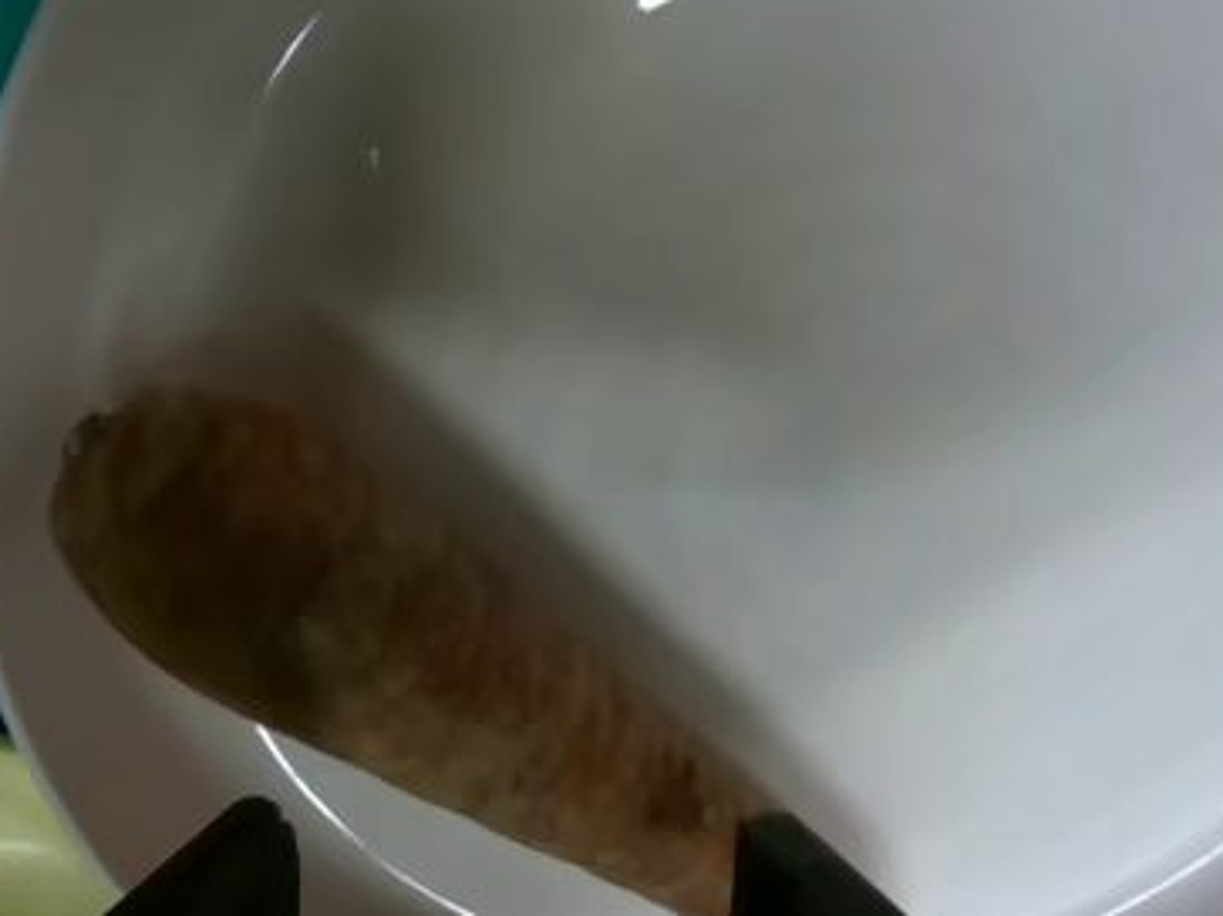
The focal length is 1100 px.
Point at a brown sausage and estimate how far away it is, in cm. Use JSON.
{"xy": [308, 601], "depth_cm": 9.9}
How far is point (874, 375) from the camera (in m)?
0.12
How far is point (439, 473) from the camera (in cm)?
12.4
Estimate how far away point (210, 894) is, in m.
0.07
